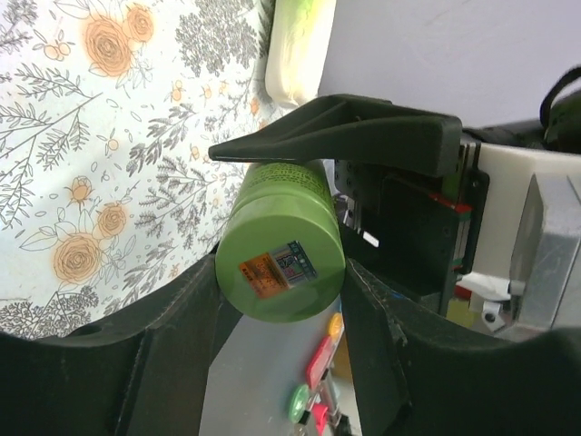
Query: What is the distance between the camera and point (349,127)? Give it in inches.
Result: About 6.2 in
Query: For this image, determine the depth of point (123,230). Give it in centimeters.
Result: About 31.8 cm
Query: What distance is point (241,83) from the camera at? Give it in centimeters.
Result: About 43.8 cm
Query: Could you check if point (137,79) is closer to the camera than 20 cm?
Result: No
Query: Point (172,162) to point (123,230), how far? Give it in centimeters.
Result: About 8.5 cm
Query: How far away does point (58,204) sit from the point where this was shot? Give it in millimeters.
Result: About 264 mm
